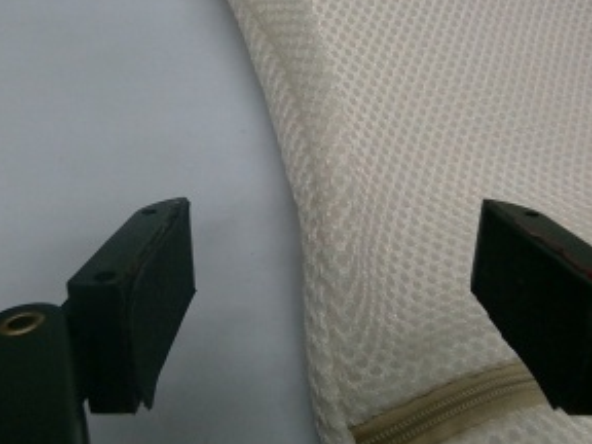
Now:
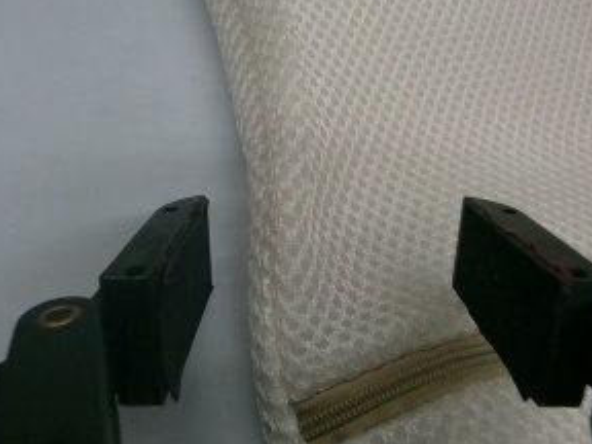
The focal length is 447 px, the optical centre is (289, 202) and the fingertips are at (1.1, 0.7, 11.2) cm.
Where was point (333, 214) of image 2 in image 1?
[376, 253]
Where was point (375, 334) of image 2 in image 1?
[422, 362]
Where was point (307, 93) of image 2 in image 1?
[349, 145]
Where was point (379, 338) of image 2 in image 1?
[426, 366]
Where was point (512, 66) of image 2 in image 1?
[530, 117]
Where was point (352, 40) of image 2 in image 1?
[385, 96]
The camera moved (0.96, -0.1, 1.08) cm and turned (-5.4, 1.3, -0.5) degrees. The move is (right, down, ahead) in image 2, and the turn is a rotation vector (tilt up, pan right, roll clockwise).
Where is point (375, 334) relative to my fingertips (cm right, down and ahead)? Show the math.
Match in image 1: (422, 362)
Lens distortion: small
With the camera's turn undone = (422, 362) rotated by (5.4, -1.3, 0.5) degrees = (406, 316)
Parallax in x = 406 − 375 = 31 px
Pixels from centre = 406 − 289 = 117 px
Depth = (focal length × move right − pixels from centre × move ahead) ÷ parallax = (447 × 0.96 − 117 × 1.08) ÷ 31 = (429.12 − 126.36) ÷ 31 = 302.76 ÷ 31 = 9.8 cm
Right of the camera = (x − centre x) × depth ÷ focal length = (375 − 289) × 9.8 ÷ 447 = 1.9 cm
Down from the camera = (y − centre y) × depth ÷ focal length = (334 − 202) × 9.8 ÷ 447 = 2.9 cm
Offset = (right, down, depth) − fingertips = (1.9, 2.9, 9.8) − (1.1, 0.7, 11.2) = (0.8, 2.2, -1.4) cm
If I closed now, would that point be between the fingertips? maybe
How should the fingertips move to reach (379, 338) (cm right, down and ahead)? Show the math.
Match in image 1: (426, 366)
Lens distortion: small
With the camera's turn undone = (426, 366) rotated by (5.4, -1.3, 0.5) degrees = (410, 320)
Parallax in x = 410 − 379 = 31 px
Pixels from centre = 410 − 289 = 121 px
Depth = (focal length × move right − pixels from centre × move ahead) ÷ parallax = (447 × 0.96 − 121 × 1.08) ÷ 31 = (429.12 − 130.68) ÷ 31 = 298.44 ÷ 31 = 9.6 cm
Right of the camera = (x − centre x) × depth ÷ focal length = (379 − 289) × 9.6 ÷ 447 = 1.9 cm
Down from the camera = (y − centre y) × depth ÷ focal length = (338 − 202) × 9.6 ÷ 447 = 2.9 cm
Offset = (right, down, depth) − fingertips = (1.9, 2.9, 9.6) − (1.1, 0.7, 11.2) = (0.8, 2.2, -1.6) cm
If I closed now, would that point be between the fingertips? maybe
